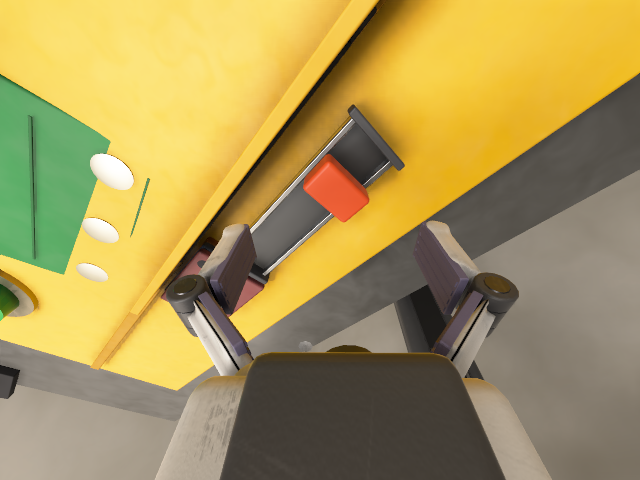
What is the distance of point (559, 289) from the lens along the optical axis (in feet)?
3.39

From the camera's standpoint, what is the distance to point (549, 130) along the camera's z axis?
0.22 metres

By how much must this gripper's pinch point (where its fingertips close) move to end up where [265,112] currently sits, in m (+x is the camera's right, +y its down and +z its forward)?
(-0.060, -0.121, 0.081)

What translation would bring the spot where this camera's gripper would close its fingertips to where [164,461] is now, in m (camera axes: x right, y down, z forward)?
(-0.037, 0.042, -0.094)

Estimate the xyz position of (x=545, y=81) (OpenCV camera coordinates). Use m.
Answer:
(0.196, -0.138, 0.199)

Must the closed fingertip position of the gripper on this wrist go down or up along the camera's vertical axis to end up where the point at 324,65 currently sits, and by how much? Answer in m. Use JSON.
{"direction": "up", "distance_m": 0.111}

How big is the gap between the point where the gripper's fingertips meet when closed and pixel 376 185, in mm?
149

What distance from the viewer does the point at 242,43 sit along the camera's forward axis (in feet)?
0.61

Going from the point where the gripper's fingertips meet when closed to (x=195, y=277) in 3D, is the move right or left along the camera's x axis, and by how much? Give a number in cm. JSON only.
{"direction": "left", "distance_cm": 6.0}

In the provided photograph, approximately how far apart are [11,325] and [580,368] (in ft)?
5.49

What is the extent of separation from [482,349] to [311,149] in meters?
1.35

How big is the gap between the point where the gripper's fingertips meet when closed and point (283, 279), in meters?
0.24

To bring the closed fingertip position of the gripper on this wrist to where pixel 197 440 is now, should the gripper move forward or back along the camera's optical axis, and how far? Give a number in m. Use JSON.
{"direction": "back", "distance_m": 0.093}

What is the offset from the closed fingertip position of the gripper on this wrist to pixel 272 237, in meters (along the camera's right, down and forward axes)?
(-0.069, -0.003, 0.155)

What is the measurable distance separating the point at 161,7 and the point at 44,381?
0.99 metres

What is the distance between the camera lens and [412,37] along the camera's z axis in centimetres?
18.3

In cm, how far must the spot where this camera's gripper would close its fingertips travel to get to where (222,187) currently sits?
12.1

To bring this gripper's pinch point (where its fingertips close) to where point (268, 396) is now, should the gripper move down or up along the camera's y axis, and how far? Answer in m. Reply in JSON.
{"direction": "down", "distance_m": 0.021}

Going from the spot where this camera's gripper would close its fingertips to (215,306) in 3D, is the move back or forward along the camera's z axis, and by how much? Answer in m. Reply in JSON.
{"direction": "back", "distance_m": 0.051}

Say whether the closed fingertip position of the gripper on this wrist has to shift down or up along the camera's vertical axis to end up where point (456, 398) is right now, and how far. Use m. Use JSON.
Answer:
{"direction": "down", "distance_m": 0.021}
